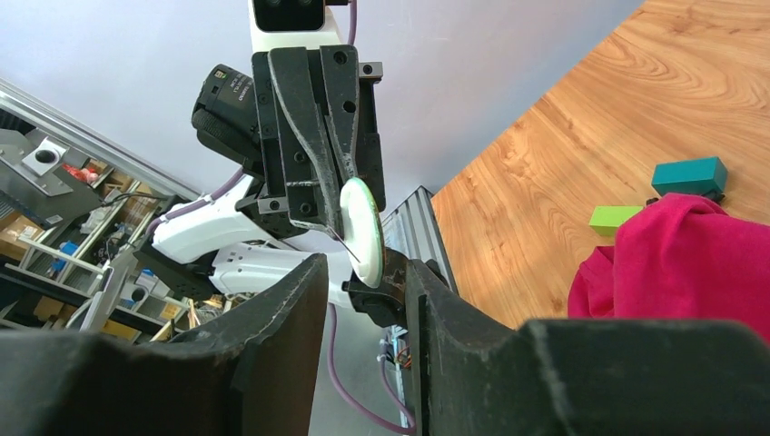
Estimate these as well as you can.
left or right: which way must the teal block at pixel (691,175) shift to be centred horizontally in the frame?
Left.
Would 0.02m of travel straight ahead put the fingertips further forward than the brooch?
Yes.
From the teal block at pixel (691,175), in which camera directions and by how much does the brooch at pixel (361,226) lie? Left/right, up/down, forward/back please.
0.294m to the left, 0.041m down, 0.210m back.
